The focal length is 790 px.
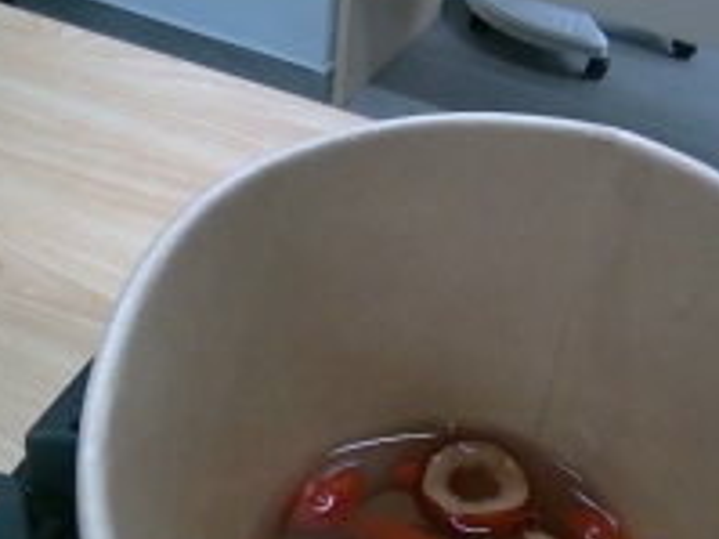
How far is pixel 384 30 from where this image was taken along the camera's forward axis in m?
1.74

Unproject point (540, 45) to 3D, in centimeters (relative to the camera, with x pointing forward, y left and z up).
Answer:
(188.1, -43.7, 53.7)

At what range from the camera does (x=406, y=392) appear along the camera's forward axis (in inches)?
4.99

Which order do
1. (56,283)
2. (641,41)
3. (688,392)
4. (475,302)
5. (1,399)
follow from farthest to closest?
(641,41) > (56,283) > (1,399) > (475,302) > (688,392)

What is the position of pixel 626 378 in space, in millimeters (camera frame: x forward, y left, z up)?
(107, -37, -15)

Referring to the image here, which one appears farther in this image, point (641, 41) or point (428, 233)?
point (641, 41)

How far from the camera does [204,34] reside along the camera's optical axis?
66.91 inches

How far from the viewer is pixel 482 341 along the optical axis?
4.73 inches

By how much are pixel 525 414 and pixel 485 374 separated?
0.42 inches

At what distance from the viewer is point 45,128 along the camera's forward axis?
38.2 cm

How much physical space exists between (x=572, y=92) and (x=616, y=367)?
6.012 ft

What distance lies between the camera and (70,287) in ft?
0.98

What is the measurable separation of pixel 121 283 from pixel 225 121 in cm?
13.2

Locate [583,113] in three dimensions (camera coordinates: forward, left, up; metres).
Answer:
(1.752, -0.506, 0.348)

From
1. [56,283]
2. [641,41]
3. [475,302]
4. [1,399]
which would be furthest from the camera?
[641,41]

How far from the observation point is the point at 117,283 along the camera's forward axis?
0.30m

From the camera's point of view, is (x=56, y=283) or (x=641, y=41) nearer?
(x=56, y=283)

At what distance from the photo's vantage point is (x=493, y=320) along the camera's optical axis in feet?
0.38

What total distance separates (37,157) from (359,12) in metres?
1.32

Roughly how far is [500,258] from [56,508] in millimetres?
64

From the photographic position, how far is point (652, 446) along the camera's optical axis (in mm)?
104

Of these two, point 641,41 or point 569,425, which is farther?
point 641,41
